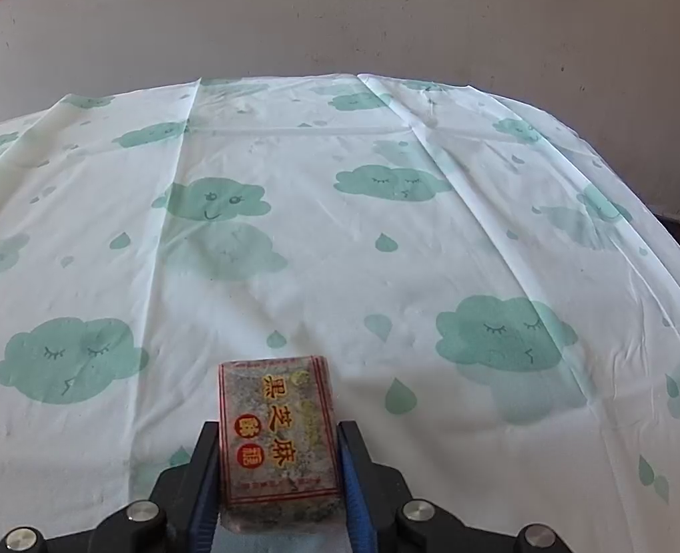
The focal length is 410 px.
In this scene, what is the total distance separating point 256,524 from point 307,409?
3.5cm

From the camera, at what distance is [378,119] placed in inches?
13.05

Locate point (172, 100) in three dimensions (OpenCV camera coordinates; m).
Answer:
(-0.156, -0.178, 0.353)

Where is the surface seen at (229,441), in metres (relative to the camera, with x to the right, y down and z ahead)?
(-0.029, 0.043, 0.099)

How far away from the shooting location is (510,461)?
12.6cm

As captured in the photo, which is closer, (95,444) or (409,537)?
(409,537)

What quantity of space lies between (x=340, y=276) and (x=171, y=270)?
0.255 ft

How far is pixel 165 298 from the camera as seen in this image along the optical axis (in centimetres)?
16.5

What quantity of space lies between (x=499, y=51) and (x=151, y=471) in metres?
1.268

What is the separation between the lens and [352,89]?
39.0 cm

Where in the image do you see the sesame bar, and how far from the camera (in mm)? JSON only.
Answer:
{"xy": [281, 438], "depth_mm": 102}

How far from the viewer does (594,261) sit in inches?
8.71

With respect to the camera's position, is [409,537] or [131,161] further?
[131,161]

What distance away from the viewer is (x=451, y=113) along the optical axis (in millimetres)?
365

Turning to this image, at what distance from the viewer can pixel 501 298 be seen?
0.185 metres

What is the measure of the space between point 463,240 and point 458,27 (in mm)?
1033

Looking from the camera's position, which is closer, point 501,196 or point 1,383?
point 1,383

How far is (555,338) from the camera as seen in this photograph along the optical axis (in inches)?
6.72
